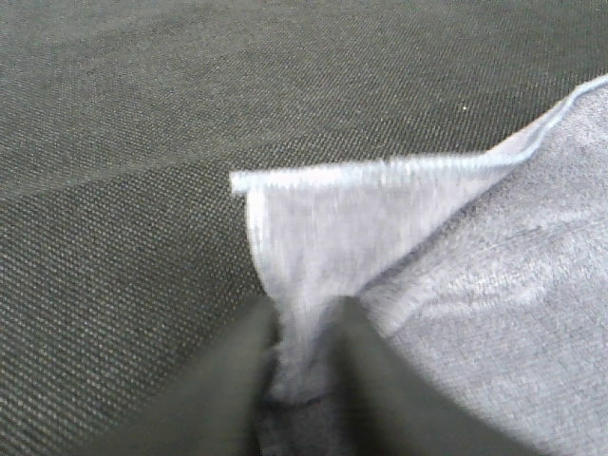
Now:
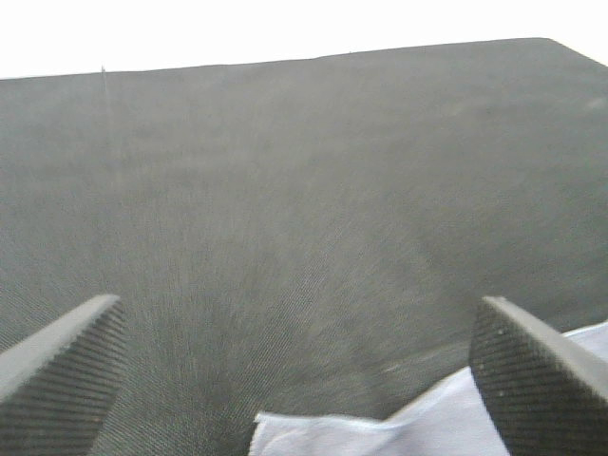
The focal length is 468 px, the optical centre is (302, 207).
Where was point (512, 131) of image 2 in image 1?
out of view
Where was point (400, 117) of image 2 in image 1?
out of view
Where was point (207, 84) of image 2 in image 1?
out of view
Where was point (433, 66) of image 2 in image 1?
out of view
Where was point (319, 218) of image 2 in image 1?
out of view
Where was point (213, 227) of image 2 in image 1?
out of view
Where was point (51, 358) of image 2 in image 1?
on the gripper
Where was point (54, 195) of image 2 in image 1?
out of view
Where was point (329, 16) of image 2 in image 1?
out of view
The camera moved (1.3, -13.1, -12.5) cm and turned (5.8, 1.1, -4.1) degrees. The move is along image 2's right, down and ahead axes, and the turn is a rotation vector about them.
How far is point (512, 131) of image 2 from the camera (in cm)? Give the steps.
In image 1: out of view, so can't triangulate
Depth by eye ≈ 59.5 cm
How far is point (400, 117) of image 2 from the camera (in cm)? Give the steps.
In image 1: out of view, so can't triangulate
Depth by eye ≈ 61.3 cm
